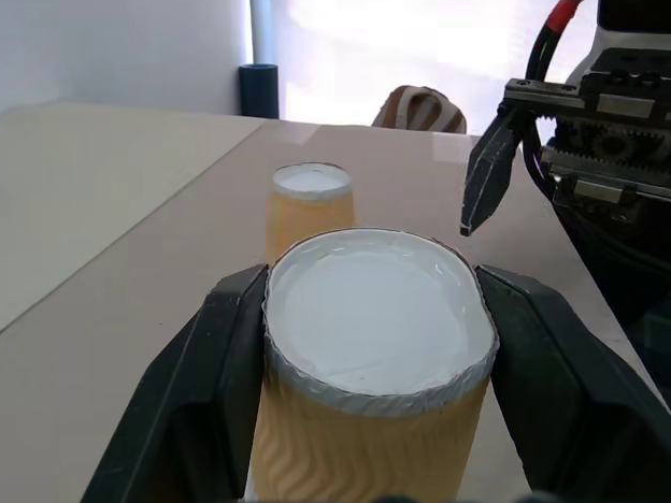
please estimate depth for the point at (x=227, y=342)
Roughly 6.8 cm.

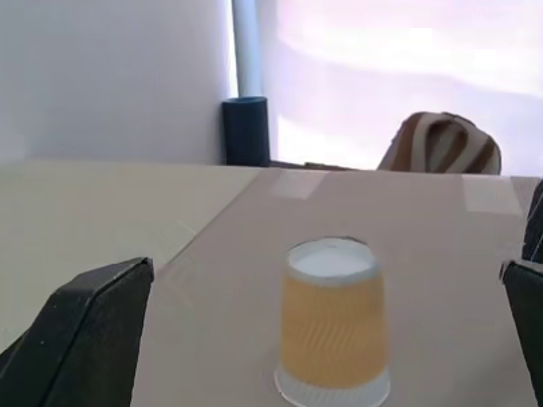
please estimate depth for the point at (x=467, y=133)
Roughly 138.4 cm.

